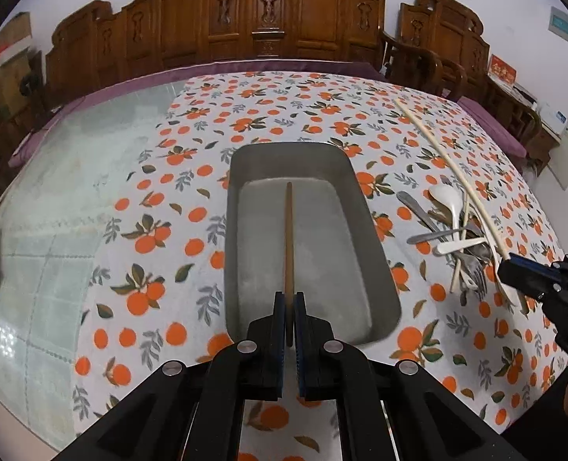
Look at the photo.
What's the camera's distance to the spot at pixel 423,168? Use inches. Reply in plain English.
About 12.9 in.
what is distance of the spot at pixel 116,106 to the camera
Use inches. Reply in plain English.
It's 18.2 in away.
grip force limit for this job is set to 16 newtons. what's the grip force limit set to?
16 newtons
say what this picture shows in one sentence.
a robot gripper is holding a thin wooden stick over a grey tray on a table with an orange-patterned cloth, with a pile of utensils off to the right.
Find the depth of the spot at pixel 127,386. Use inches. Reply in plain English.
I'd say 5.8 in.
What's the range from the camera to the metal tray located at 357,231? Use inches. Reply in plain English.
It's roughly 9.0 in from the lens.
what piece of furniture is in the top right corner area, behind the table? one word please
chair
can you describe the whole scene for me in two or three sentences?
a table covered with a white cloth printed with orange fruit and leaves has a grey rectangular tray in the middle and a bunch of spoons and other utensils to its right. a black gripper reaches in from the bottom with a thin wooden stick between its fingers, and part of another black gripper shows at the right edge. carved wooden furniture stands behind the table.
